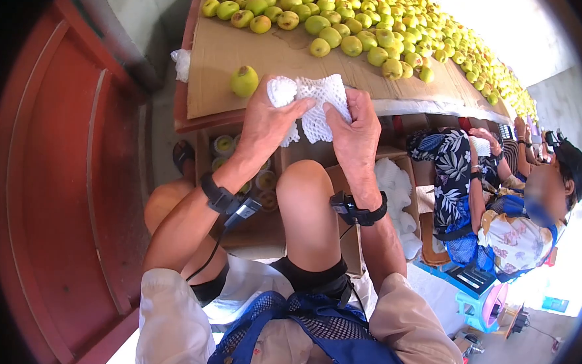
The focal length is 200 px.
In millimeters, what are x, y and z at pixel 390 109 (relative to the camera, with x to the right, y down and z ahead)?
(267, -199, 474)

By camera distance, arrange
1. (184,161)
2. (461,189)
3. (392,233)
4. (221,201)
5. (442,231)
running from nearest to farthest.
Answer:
(221,201) → (392,233) → (461,189) → (442,231) → (184,161)

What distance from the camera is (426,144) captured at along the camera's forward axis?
593 mm

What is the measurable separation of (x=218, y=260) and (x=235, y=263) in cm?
5.3

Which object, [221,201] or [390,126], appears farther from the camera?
[390,126]

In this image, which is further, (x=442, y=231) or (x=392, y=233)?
(x=442, y=231)

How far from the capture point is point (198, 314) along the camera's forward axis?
0.862 ft

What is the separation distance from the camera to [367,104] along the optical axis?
26.1 centimetres

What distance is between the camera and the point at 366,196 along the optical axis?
0.293 m

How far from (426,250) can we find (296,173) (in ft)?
2.253

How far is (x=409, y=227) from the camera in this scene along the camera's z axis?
631 millimetres

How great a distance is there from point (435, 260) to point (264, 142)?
0.808 m

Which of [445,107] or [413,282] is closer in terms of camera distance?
[445,107]

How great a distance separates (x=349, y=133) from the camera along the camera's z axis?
10.69 inches

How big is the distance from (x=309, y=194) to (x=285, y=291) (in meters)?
0.256

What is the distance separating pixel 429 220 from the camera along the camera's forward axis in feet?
2.184

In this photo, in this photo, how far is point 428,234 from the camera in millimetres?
663

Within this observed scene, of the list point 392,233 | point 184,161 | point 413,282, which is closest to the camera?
point 392,233

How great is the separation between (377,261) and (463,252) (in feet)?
1.588

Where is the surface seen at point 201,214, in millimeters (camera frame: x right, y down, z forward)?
(-128, 45, 269)

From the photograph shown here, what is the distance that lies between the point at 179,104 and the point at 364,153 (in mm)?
424

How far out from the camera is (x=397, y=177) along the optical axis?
661mm

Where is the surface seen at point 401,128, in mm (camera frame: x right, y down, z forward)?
(536, -269, 858)
